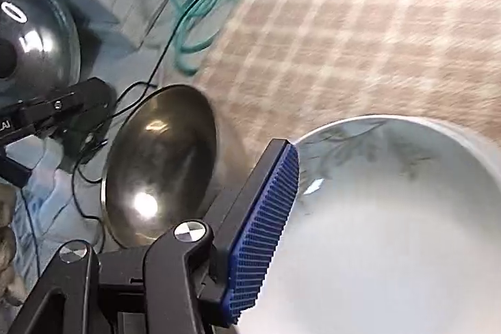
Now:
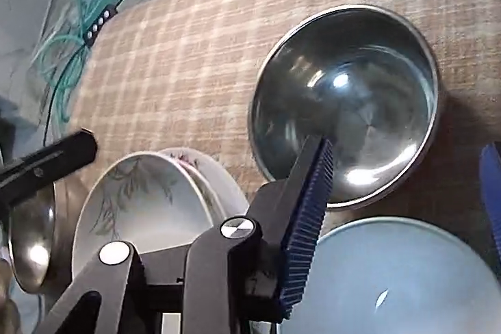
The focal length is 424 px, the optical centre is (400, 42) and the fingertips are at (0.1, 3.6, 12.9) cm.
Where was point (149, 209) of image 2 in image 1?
[371, 182]
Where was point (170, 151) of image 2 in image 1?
[424, 120]
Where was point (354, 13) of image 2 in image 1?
out of view
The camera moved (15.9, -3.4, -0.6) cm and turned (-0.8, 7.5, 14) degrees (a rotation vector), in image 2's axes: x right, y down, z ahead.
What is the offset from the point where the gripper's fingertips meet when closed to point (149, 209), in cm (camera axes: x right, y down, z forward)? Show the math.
Match in image 1: (371, 182)
Lens distortion: too large to triangulate
Depth ≈ 26.2 cm
Right of the camera ≈ -19.1 cm
Down from the camera ≈ 12.8 cm
Offset = (right, down, depth) - fingertips = (-19.1, 12.8, 26.2) - (0.1, 3.6, 12.9) = (-19.2, 9.2, 13.3) cm
Between the fingers? no
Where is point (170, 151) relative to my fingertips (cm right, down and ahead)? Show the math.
Match in image 1: (424, 120)
Lens distortion: too large to triangulate
Depth ≈ 28.1 cm
Right of the camera ≈ -17.6 cm
Down from the camera ≈ 8.4 cm
Offset = (right, down, depth) - fingertips = (-17.6, 8.4, 28.1) - (0.1, 3.6, 12.9) = (-17.7, 4.8, 15.2) cm
Between the fingers? no
